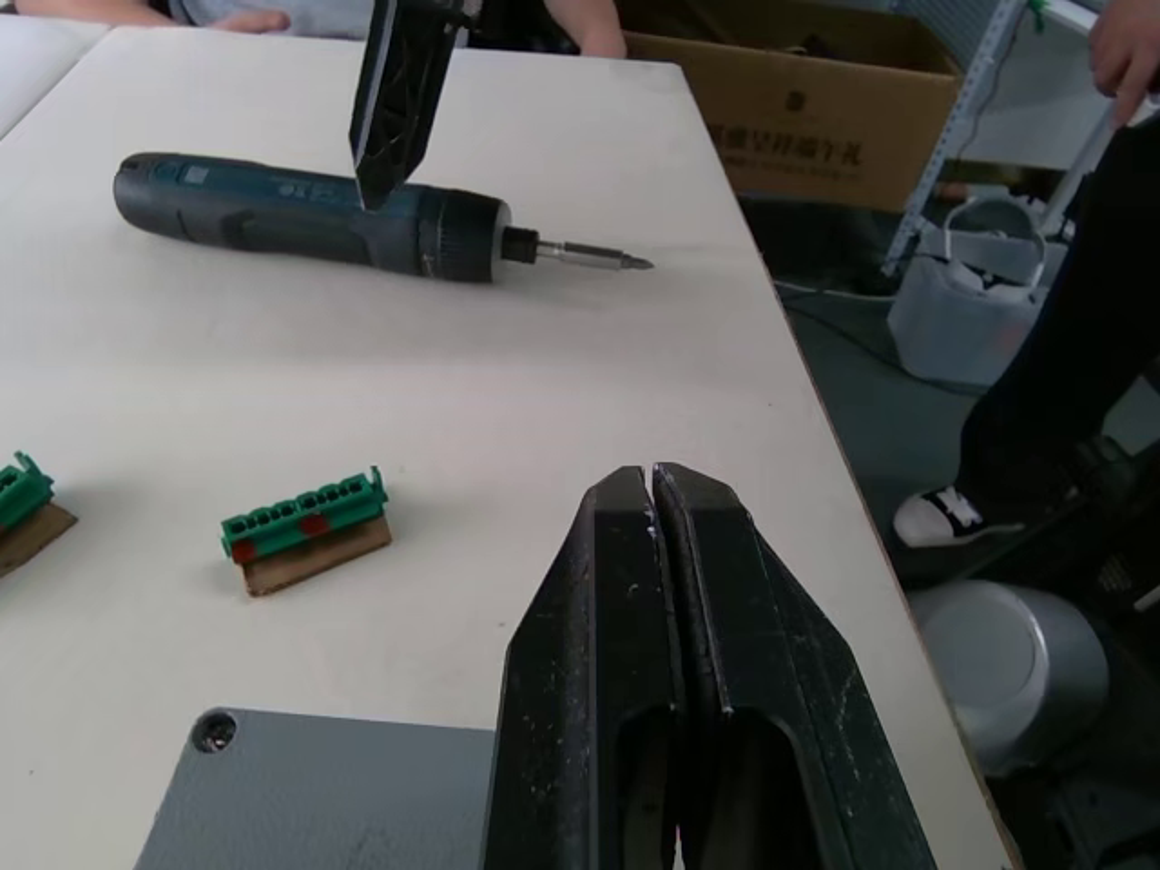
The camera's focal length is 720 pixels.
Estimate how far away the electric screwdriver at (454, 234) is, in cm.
31.4
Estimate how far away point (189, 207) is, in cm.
30.5
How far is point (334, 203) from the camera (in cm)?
30.1
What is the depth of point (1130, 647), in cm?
34.2
